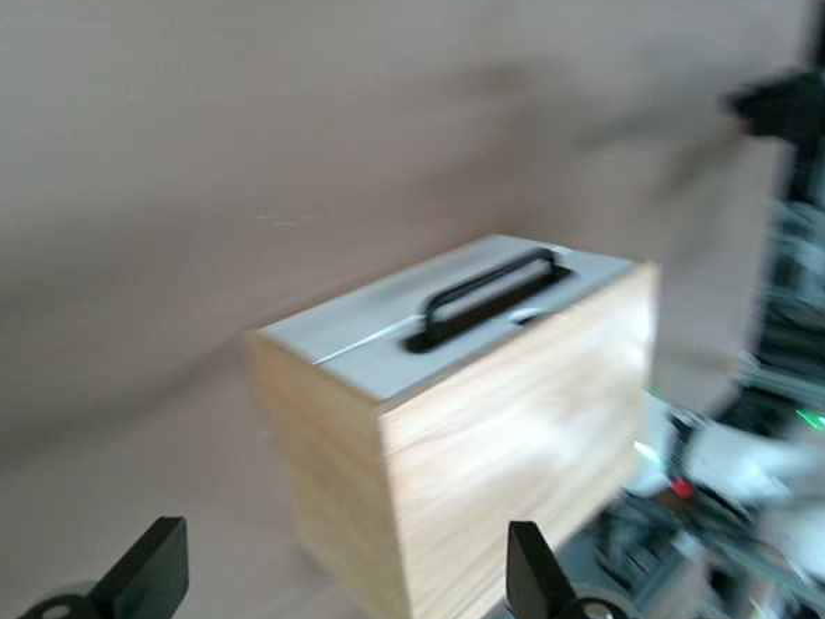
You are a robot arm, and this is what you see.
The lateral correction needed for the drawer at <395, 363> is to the right.
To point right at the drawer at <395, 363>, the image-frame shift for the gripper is up.
